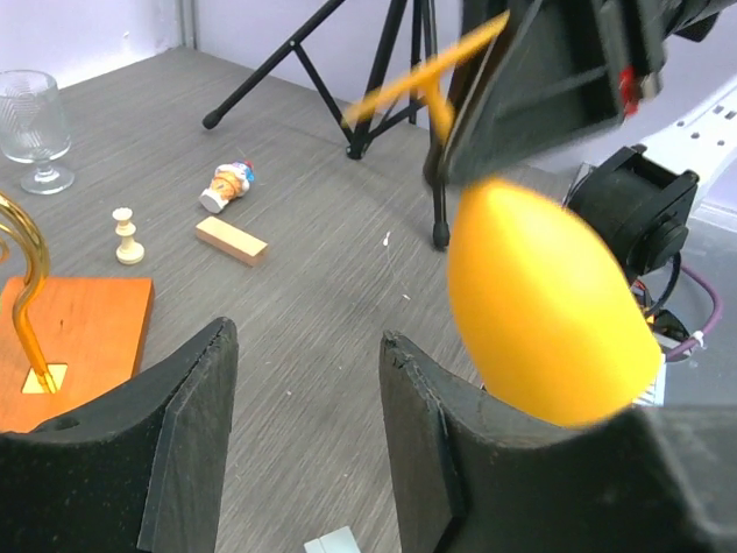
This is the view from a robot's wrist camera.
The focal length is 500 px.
> which is deeper pixel (172, 419) or pixel (402, 452)
Options: pixel (402, 452) | pixel (172, 419)
pixel (402, 452)
> which is deeper pixel (475, 39) or pixel (537, 432)
Options: pixel (475, 39) | pixel (537, 432)
pixel (475, 39)
> which is deeper pixel (559, 302) or pixel (6, 284)
Options: pixel (559, 302) | pixel (6, 284)
pixel (6, 284)
> Quick one: depth of pixel (318, 51)?
Options: 82 centimetres | 57 centimetres
82 centimetres
